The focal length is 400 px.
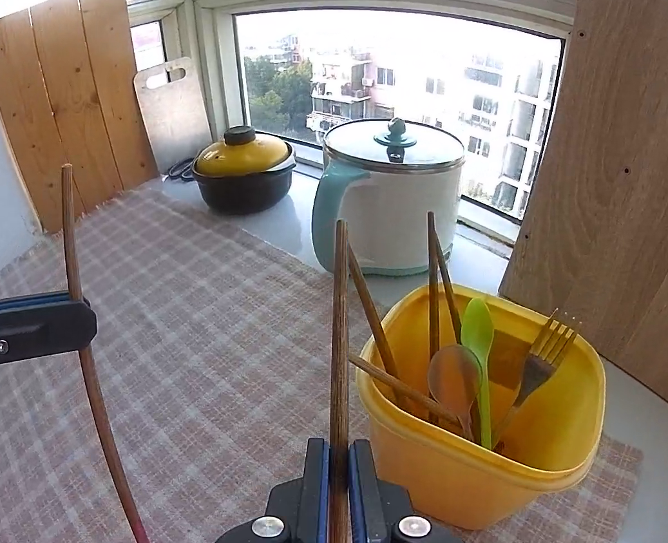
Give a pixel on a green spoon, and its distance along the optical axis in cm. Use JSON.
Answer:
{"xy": [479, 341], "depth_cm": 24.8}

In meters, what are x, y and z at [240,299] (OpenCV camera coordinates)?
(-0.110, 0.031, 0.458)

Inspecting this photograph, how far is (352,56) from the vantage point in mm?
608

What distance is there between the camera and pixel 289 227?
0.581 m

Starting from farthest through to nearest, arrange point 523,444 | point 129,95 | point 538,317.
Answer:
point 129,95, point 523,444, point 538,317

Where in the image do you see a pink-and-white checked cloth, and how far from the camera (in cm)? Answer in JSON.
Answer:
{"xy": [212, 348], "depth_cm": 40.0}

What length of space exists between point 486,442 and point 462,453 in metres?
0.095

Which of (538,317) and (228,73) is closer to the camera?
(538,317)

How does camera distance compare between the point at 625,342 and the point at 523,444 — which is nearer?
the point at 523,444

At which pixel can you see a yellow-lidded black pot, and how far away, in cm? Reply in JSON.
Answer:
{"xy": [244, 172], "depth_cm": 56.1}

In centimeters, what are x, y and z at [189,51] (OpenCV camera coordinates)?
(-29.8, -48.4, 71.2)

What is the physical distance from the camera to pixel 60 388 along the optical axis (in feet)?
1.168

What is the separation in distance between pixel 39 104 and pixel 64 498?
2.063 ft

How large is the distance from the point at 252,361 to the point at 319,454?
29.4cm

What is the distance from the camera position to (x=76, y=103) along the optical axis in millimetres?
567

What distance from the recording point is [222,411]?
1.114 ft

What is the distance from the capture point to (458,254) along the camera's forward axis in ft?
1.735

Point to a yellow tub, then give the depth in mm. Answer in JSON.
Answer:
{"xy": [482, 477], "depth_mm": 173}

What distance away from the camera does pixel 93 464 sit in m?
0.290

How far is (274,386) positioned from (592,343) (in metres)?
0.367

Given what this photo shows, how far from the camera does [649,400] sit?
0.334 meters
